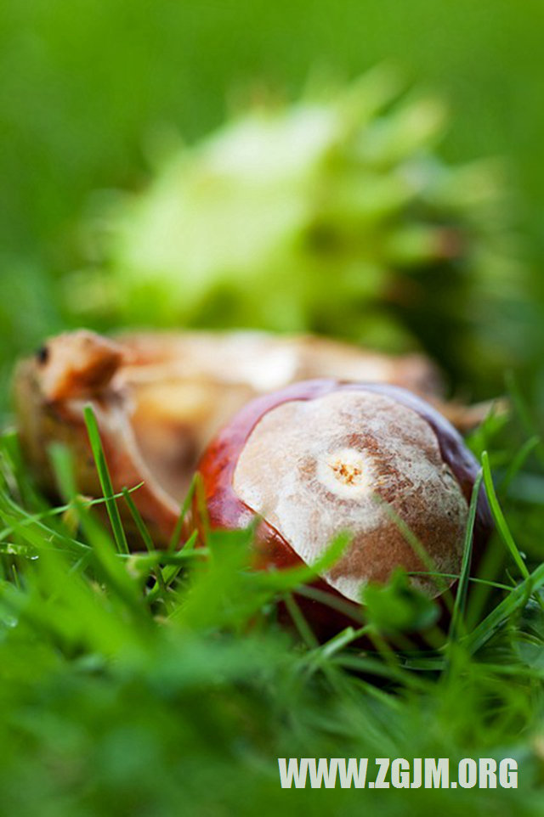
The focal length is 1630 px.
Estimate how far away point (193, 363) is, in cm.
19.8
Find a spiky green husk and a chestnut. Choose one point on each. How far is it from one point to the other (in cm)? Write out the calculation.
Spiky green husk: at (325, 229), depth ~ 23.2 cm
Chestnut: at (345, 486), depth ~ 15.0 cm
Offset in the image plane ~ 3.3 cm
Depth offset = 23.2 - 15.0 = 8.2 cm
Total distance = sqrt(offset in the image plane**2 + depth offset**2) = sqrt(3.3**2 + 8.2**2) = 8.8 cm
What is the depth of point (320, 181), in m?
0.232
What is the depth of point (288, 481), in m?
0.151
